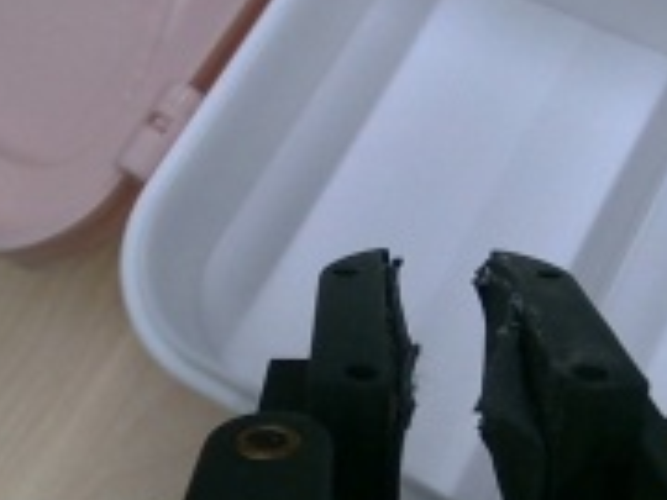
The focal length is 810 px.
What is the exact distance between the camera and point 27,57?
318 millimetres

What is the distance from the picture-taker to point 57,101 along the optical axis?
0.309 m

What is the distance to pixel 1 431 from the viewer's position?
26.9cm

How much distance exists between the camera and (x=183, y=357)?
14.0 centimetres

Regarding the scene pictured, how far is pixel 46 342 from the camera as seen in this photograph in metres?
0.278

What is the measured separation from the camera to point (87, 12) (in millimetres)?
321

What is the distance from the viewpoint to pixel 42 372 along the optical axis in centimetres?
27.4

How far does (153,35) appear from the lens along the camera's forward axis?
0.314 metres
